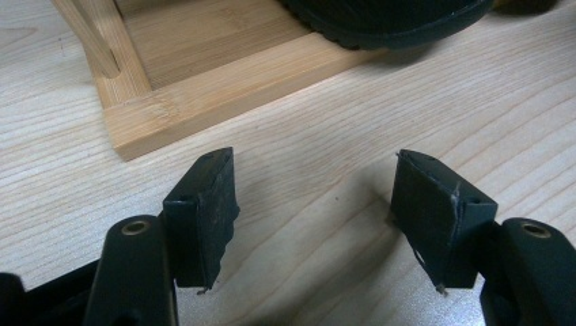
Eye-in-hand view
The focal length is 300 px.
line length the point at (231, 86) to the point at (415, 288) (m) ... 0.099
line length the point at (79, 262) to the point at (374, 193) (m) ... 0.104
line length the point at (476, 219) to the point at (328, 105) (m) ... 0.079
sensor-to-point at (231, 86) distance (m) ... 0.121
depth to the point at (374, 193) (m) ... 0.109
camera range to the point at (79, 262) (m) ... 0.097
